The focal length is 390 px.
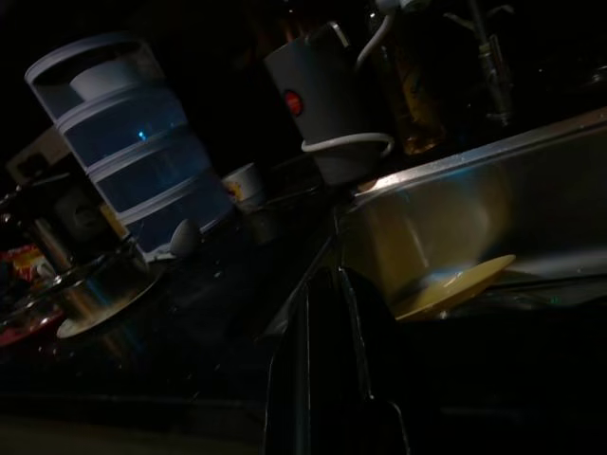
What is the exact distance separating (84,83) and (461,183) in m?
0.65

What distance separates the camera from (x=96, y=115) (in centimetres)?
66.9

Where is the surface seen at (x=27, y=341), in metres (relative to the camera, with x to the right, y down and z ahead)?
(-0.471, 0.208, 0.643)

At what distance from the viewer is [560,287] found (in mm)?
535

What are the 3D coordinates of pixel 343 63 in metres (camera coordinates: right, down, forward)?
(0.061, -0.245, 0.597)

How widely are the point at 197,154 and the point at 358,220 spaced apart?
0.37 m

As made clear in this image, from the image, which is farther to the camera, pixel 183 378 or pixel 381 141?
pixel 381 141

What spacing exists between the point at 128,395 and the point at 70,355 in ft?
0.77

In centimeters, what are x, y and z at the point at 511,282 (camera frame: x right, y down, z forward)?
(30.1, 9.2, 55.5)

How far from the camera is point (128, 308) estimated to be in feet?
1.89

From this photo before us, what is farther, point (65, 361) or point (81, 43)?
point (81, 43)

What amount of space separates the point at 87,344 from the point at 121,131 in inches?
14.84

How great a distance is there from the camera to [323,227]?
1.840 feet

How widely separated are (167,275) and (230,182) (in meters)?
0.23

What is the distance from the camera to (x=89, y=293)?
0.57 m

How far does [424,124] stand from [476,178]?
0.12m

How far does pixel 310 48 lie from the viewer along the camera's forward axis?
573 mm

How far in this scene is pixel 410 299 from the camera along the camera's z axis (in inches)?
24.13

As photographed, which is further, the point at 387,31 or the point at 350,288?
the point at 387,31

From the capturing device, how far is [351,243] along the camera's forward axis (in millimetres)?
578

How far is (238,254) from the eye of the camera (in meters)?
0.58

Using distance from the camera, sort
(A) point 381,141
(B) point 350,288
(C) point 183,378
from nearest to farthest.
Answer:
(B) point 350,288 < (C) point 183,378 < (A) point 381,141

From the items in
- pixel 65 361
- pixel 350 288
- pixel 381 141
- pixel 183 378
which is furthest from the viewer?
pixel 381 141
